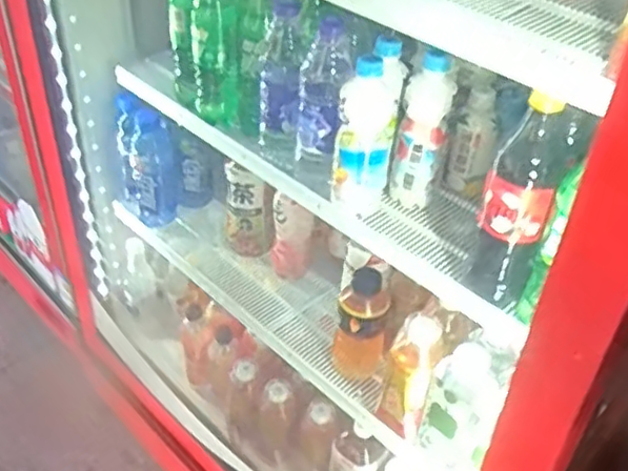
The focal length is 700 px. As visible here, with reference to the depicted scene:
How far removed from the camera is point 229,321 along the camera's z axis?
1284mm

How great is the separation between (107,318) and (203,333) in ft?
1.004

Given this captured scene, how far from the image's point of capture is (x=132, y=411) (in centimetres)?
156.2

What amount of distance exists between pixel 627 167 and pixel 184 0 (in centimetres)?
70.6

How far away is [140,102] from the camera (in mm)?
1201

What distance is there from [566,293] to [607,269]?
0.133 ft

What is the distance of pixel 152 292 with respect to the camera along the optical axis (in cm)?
145.8

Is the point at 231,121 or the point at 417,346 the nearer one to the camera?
the point at 417,346

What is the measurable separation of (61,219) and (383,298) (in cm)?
78.4

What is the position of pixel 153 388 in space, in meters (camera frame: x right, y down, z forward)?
(-0.347, 0.330, 1.525)

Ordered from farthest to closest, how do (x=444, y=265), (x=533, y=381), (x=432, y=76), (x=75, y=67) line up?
(x=75, y=67), (x=444, y=265), (x=432, y=76), (x=533, y=381)

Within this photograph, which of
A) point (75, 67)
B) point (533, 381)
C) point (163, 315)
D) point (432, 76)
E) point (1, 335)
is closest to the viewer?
point (533, 381)

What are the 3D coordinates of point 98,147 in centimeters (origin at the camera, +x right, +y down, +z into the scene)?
(-37.4, -15.3, 121.3)

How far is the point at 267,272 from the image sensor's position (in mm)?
1261

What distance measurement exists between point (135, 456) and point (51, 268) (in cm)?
46.5

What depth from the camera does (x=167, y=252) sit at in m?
1.337

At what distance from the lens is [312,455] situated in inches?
47.33

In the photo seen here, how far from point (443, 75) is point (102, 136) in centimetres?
66.0

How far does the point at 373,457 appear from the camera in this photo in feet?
3.634

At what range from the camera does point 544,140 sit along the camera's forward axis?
2.078 ft

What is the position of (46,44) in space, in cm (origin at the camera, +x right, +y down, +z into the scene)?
(-41.4, -29.6, 107.8)

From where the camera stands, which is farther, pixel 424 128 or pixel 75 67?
pixel 75 67

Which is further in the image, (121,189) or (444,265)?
(121,189)
